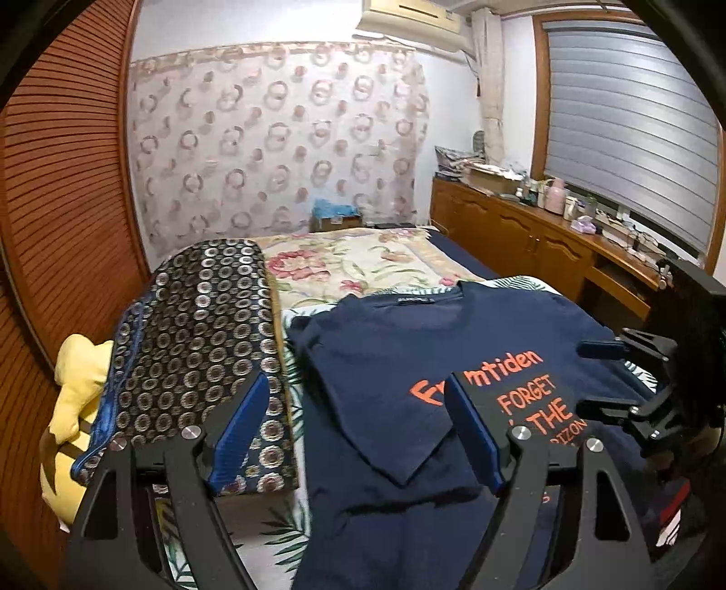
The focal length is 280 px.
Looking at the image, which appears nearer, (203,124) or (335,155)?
(203,124)

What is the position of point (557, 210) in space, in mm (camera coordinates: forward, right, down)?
(1339, 1230, -590)

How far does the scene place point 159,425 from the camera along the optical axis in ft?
0.52

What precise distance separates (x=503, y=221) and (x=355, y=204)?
105.3cm

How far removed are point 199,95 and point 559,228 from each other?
7.503ft

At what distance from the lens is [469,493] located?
17.7cm

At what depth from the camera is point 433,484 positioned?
0.18m

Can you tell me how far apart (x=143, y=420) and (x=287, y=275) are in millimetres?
879

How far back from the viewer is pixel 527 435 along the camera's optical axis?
66mm

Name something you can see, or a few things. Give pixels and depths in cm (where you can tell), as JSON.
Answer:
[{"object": "bed", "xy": [363, 259], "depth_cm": 114.9}, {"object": "navy T-shirt", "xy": [385, 386], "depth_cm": 27.3}, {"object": "dark ring-patterned cushion", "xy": [199, 345]}, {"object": "yellow plush", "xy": [72, 399]}]

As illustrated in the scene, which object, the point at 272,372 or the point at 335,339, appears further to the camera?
the point at 335,339

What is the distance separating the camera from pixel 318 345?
0.995 feet

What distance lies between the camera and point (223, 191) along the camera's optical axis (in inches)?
64.33

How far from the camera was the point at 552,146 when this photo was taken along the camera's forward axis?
4.466 feet

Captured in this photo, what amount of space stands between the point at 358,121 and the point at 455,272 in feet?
4.46

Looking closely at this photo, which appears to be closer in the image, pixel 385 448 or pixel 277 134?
pixel 385 448

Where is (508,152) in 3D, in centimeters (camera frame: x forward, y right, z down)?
(169.0, 115.5, -117.8)

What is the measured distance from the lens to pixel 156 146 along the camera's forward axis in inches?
50.28
